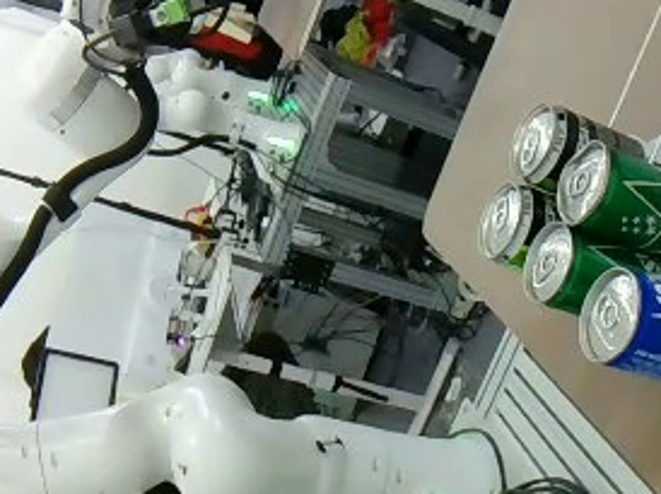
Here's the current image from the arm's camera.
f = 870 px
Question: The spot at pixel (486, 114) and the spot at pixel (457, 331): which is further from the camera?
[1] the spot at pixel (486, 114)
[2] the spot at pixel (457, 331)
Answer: [2]

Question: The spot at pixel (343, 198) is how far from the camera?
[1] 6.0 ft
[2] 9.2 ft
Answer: [2]

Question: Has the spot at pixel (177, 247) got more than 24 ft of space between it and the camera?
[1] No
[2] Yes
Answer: [1]

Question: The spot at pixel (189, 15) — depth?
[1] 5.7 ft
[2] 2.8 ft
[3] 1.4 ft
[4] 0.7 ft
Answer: [2]

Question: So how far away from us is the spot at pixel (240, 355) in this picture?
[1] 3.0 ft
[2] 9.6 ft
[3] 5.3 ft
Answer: [2]

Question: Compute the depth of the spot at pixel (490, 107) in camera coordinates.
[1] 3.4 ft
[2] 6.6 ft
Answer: [1]

